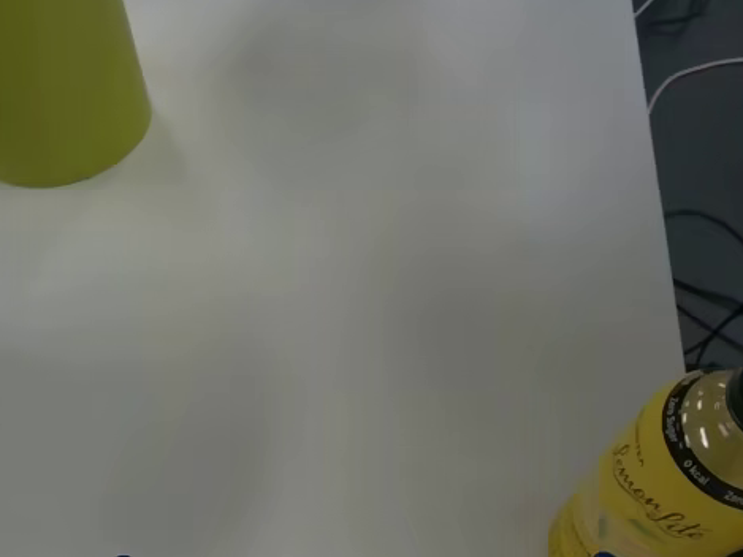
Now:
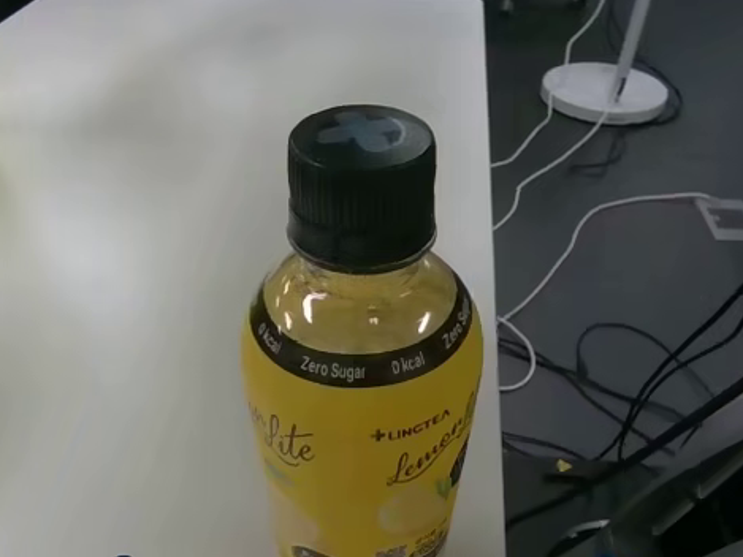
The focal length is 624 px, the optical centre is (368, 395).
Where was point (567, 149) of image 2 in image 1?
[644, 1]
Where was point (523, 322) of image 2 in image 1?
hidden
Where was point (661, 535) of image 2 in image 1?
out of view
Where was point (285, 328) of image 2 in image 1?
[711, 468]
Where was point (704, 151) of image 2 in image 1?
out of view
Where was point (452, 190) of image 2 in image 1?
[614, 151]
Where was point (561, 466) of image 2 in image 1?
hidden
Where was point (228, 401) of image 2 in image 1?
[457, 388]
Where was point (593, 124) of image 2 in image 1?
out of view
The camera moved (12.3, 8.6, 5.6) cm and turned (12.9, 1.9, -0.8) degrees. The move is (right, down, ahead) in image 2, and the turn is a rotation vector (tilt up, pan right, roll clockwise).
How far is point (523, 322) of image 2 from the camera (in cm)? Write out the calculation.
In image 1: hidden, so can't triangulate
Estimated depth ≈ 151.0 cm
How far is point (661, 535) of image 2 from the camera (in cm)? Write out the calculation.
In image 1: out of view, so can't triangulate
Estimated depth ≈ 64.2 cm
